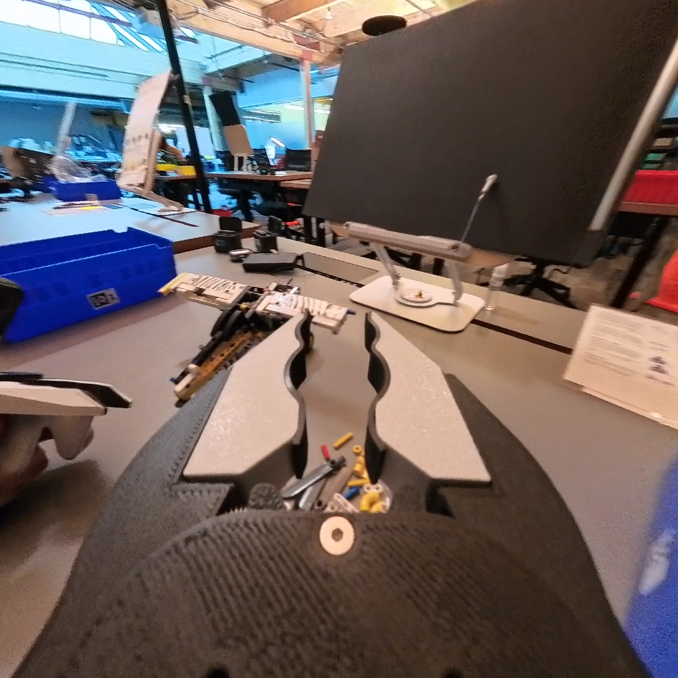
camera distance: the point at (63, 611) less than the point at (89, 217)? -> yes
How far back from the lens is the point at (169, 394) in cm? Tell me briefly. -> 34.6 cm from the camera.
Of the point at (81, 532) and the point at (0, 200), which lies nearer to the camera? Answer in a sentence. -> It's the point at (81, 532).
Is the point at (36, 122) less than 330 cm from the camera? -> no
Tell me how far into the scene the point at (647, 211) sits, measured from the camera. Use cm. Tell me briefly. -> Depth: 112.1 cm.
